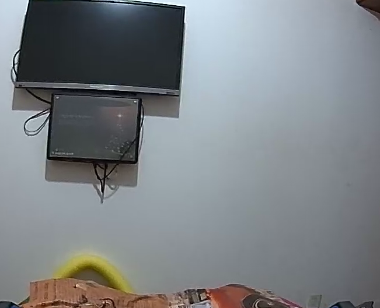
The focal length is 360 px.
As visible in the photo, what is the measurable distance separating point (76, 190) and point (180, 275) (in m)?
0.63

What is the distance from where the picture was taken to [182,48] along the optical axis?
1584mm

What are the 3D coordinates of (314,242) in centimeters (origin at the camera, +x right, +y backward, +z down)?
(67.1, -179.8, 45.9)

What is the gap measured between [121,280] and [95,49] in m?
1.05

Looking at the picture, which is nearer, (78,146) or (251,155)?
(78,146)

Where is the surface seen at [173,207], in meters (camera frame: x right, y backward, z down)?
(-0.075, -1.630, 0.245)

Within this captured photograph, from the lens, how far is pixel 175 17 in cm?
158.1

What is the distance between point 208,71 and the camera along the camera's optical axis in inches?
66.29

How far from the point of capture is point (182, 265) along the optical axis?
5.366ft

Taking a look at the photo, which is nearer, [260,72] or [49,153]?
[49,153]

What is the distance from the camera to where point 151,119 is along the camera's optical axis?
63.66 inches

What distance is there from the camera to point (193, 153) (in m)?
1.66

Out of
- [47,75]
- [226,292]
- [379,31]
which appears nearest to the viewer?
[226,292]

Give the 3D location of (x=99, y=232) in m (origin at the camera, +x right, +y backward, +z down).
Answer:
(-0.408, -1.553, 0.347)

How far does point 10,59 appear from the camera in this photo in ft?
4.84

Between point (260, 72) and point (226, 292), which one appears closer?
point (226, 292)

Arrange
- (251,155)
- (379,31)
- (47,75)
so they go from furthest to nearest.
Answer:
(379,31)
(251,155)
(47,75)

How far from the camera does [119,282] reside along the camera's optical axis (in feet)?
5.00

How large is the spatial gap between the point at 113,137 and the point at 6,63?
631mm

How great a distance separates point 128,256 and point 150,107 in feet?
2.25

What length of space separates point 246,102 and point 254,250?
0.73 m

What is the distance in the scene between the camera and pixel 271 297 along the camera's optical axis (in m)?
0.98

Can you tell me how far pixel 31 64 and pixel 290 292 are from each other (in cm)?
170.7
